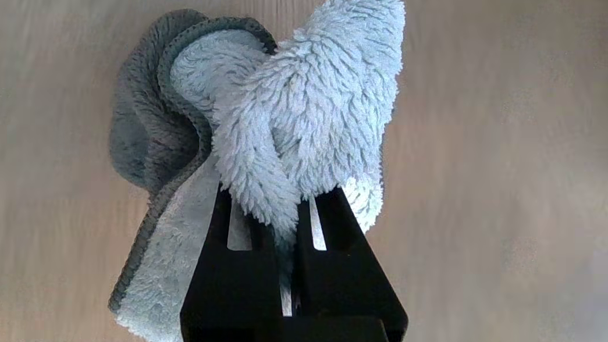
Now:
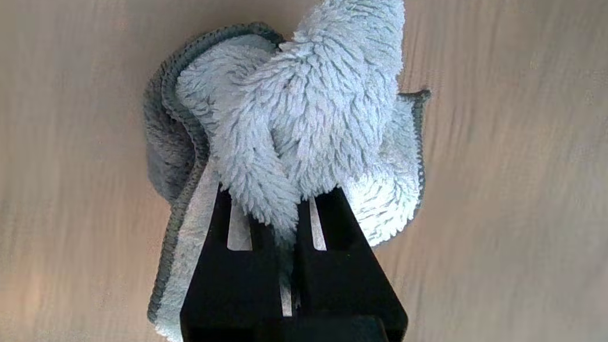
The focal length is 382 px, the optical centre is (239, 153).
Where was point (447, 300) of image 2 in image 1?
hidden
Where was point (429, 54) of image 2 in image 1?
hidden
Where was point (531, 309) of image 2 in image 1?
[458, 290]
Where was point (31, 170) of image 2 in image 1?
out of view
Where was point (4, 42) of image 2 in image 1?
out of view
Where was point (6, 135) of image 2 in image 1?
out of view
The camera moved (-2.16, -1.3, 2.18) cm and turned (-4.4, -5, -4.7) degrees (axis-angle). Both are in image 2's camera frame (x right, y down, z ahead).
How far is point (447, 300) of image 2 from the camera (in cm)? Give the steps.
Same point in image 1: hidden, so can't triangulate
Estimated depth ~ 28.2 cm
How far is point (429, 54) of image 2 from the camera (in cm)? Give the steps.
Same point in image 1: hidden, so can't triangulate
Estimated depth ~ 25.5 cm
